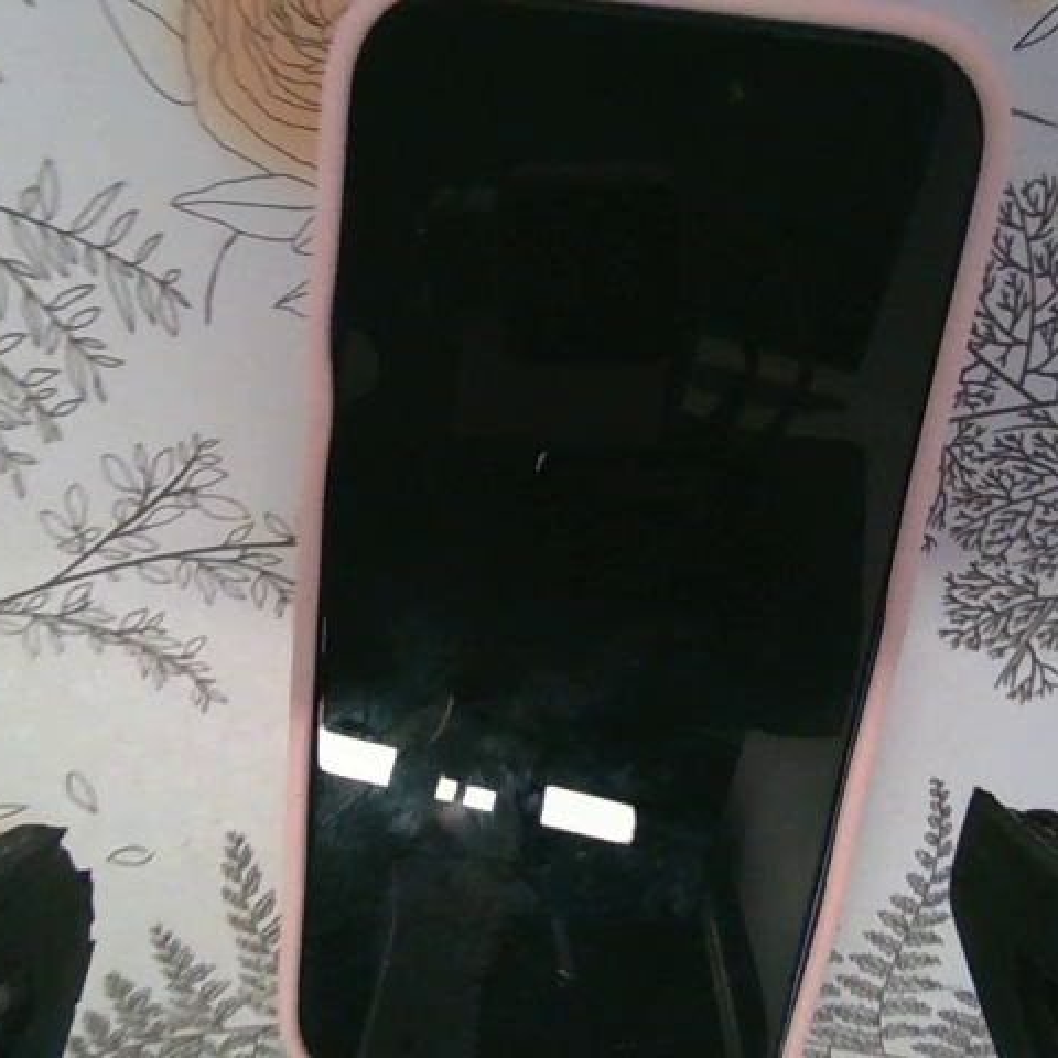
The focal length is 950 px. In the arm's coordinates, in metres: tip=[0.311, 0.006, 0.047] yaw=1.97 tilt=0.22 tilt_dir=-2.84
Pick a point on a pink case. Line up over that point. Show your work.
Pink case: pixel (959, 49)
Going straight down, the gripper lands at: (536, 720)
Error right in the picture ≈ 0.050 m
Error up in the picture ≈ 0.085 m
Picture right, in the arm's axes = (cos(yaw), sin(yaw)) = (cos(1.97), sin(1.97)) = (-0.389, 0.921)
Picture up, in the arm's axes = (-sin(yaw), cos(yaw)) = (-0.921, -0.389)
Move = error right · picture right + error up · picture up = 0.050 · (-0.389, 0.921) + 0.085 · (-0.921, -0.389) = (-0.098, 0.013) m
Goal = tip + move = (0.311, 0.006) + (-0.098, 0.013) = (0.213, 0.019) m
Distance to move = √((-0.098)² + 0.013²) = 0.099 m
Lined up before the move (within 0.02 m)? 0.099 ≥ 0.02, so no
